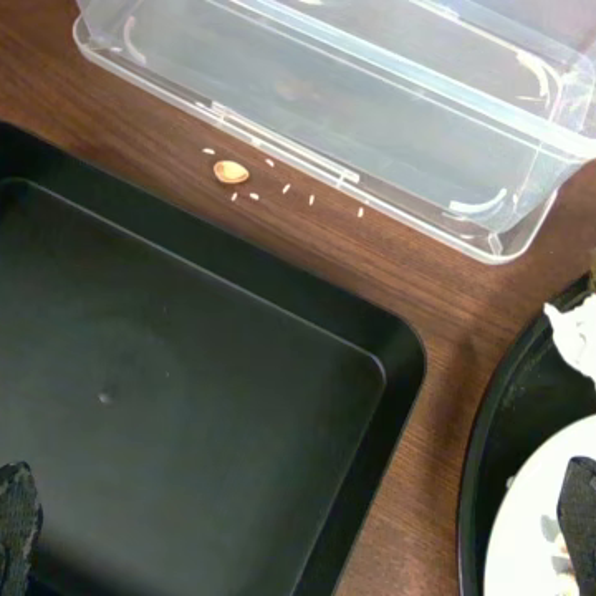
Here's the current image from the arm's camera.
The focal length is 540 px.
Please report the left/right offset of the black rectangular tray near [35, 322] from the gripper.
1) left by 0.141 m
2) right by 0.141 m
1

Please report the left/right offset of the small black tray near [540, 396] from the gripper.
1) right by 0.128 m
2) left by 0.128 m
1

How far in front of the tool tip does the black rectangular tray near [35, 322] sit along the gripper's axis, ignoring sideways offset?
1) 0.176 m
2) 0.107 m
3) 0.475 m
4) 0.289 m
1

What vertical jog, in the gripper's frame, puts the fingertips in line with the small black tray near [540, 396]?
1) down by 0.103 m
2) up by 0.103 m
1

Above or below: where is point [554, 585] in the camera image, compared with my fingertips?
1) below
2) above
1

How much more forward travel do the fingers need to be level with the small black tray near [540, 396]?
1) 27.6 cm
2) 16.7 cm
2

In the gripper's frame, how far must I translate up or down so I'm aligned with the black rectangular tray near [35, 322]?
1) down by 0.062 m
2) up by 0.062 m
1

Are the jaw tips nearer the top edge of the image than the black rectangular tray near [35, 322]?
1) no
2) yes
1

